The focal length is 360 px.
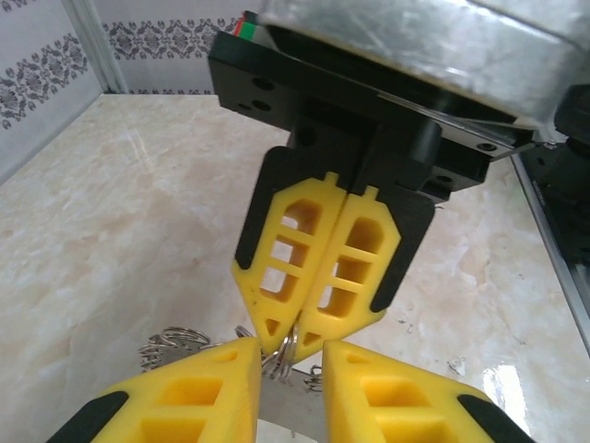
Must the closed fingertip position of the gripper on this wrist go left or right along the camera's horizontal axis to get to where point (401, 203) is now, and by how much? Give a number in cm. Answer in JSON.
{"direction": "right", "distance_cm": 3.2}

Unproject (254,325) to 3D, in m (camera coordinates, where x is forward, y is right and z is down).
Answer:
(0.116, -0.011, 0.032)

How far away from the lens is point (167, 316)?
1.140ft

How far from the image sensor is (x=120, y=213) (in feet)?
1.50

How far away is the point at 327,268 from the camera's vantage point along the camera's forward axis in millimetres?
111

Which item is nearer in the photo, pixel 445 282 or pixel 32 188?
pixel 445 282

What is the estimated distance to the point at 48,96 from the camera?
63.8cm

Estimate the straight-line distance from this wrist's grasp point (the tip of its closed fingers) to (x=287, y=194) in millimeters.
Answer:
44

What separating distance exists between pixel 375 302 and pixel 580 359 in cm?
28.2

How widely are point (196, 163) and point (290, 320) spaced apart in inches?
17.39

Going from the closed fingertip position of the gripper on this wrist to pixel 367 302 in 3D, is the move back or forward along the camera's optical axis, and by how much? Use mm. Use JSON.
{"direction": "forward", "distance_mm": 20}

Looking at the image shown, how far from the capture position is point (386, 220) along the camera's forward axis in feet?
0.35

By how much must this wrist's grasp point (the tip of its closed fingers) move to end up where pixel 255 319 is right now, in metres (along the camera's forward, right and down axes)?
(0.021, -0.011, -0.004)

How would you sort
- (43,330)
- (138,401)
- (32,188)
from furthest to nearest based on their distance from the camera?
(32,188), (43,330), (138,401)

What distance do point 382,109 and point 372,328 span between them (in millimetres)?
257

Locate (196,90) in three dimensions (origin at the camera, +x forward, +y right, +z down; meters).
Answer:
(0.762, -0.194, -0.281)

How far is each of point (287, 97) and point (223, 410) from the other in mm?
83

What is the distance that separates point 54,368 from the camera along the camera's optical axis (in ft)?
1.04

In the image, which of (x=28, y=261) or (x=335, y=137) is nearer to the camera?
(x=335, y=137)

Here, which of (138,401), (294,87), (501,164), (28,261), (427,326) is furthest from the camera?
(501,164)

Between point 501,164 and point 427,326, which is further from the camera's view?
point 501,164

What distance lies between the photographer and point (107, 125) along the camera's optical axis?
0.62 meters

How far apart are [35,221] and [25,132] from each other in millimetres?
231

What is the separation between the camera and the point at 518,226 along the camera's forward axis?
0.39m

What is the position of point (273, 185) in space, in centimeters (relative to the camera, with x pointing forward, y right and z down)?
(10.4, -0.4, -1.1)

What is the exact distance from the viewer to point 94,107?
67.8 cm

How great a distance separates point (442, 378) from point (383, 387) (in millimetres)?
11
